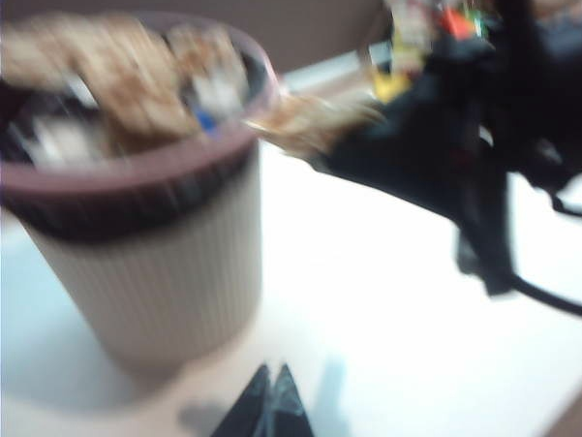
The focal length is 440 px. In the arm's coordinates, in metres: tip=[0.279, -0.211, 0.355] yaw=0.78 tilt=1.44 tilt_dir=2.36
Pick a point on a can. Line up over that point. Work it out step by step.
Can: at (166, 264)
Spot straight below the gripper: below the image
Gap right in the image ≈ -0.109 m
Gap up in the image ≈ 0.191 m
Image right, in the arm's axes = (cos(yaw), sin(yaw)) = (cos(0.78), sin(0.78)) = (0.711, 0.703)
Image up, in the arm's axes = (-sin(yaw), cos(yaw)) = (-0.703, 0.711)
Move = gap right × image right + gap up × image up = -0.109 × (0.711, 0.703) + 0.191 × (-0.703, 0.711) = (-0.212, 0.059) m
New position = tip + move = (0.279, -0.211) + (-0.212, 0.059) = (0.067, -0.152) m
Length of the move = √((-0.212)² + 0.059²) = 0.220 m
Lined up before moving (within 0.02 m)? 0.220 ≥ 0.02, so no
